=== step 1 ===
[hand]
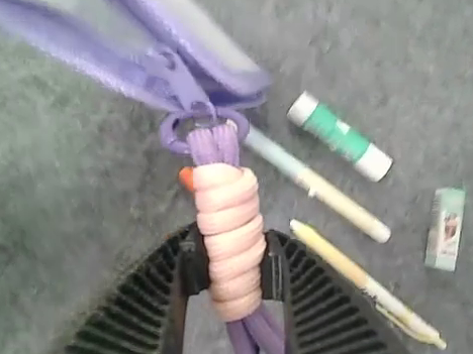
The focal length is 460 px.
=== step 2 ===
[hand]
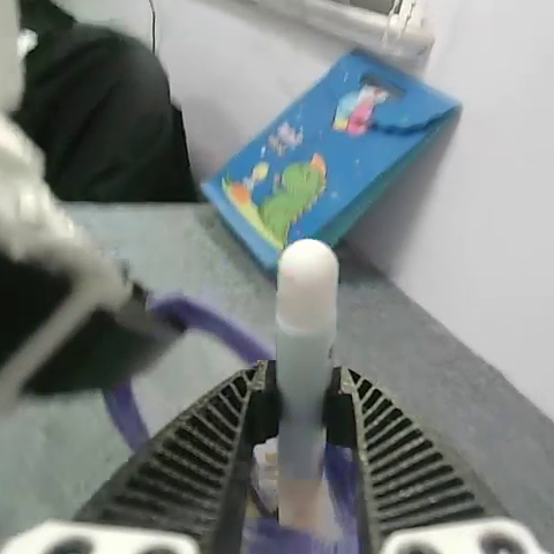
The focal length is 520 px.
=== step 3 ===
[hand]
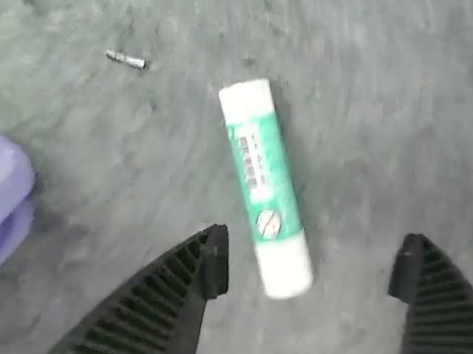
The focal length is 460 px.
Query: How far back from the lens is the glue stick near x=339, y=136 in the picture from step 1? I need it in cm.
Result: 33.8 cm
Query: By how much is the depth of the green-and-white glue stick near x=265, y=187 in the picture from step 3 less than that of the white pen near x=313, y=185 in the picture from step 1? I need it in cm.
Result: 14.4 cm
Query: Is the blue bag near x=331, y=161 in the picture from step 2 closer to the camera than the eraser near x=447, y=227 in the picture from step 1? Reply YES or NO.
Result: NO
